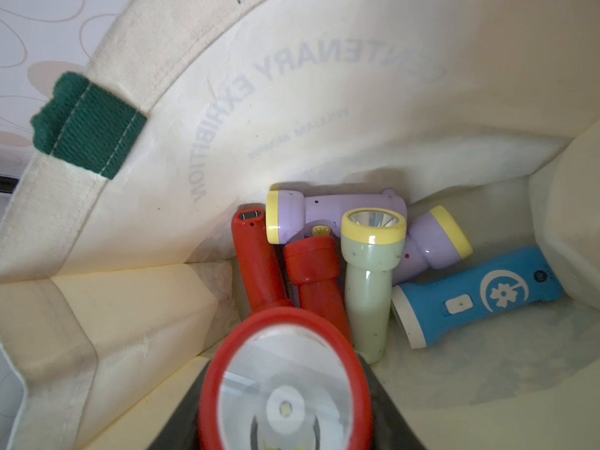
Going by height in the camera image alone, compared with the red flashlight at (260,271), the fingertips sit lower.
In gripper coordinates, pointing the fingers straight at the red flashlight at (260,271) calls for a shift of 2.4 cm to the left and 4.8 cm down.
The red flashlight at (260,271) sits 13.7 cm from the gripper's fingertips.
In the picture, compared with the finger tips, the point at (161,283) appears higher.
